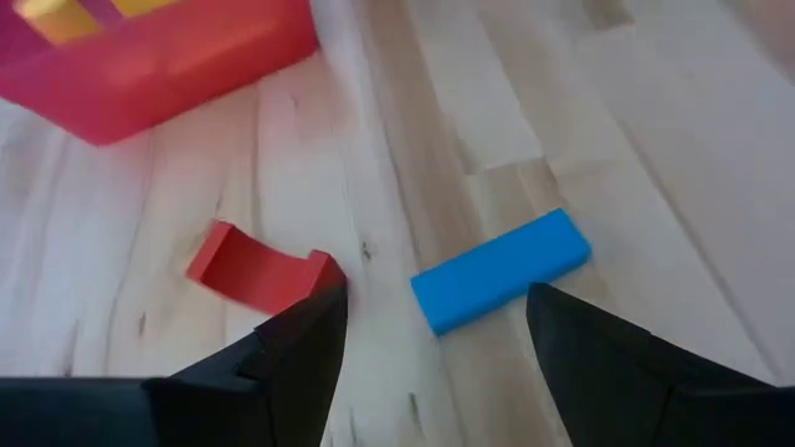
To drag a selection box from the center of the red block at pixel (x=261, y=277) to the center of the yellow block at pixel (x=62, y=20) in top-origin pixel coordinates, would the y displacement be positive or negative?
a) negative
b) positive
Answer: a
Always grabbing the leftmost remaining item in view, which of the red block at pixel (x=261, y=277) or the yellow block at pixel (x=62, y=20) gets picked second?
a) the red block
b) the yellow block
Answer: a
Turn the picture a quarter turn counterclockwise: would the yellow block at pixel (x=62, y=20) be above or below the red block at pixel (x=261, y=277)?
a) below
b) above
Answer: a
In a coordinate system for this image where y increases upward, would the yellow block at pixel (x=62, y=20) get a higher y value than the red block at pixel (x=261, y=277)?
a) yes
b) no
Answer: a
